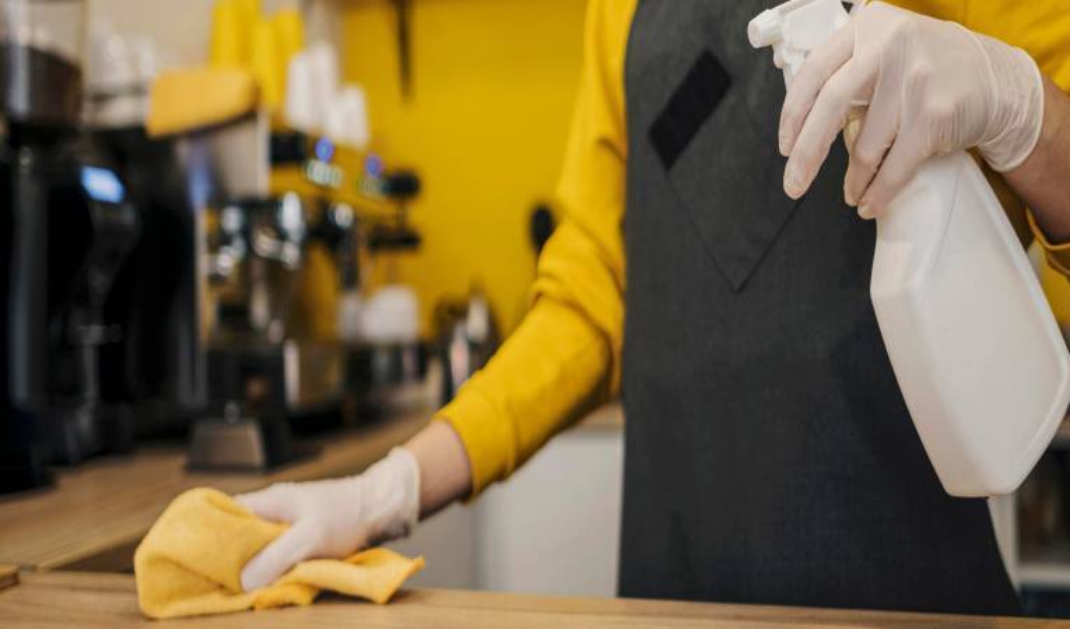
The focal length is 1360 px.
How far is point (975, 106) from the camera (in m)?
1.059
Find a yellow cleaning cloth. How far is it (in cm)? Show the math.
Location: (221, 552)
Opposite edges: (134, 555), (420, 569)
Size in pixels = √((420 − 134)² + (569 − 555)²) = 286 px
Real size ≈ 24.0 cm
Depth = focal length × real size / size in pixels = 1360 × 24.0 / 286 = 114.1 cm
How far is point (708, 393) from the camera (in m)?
1.376
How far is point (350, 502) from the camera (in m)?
1.265
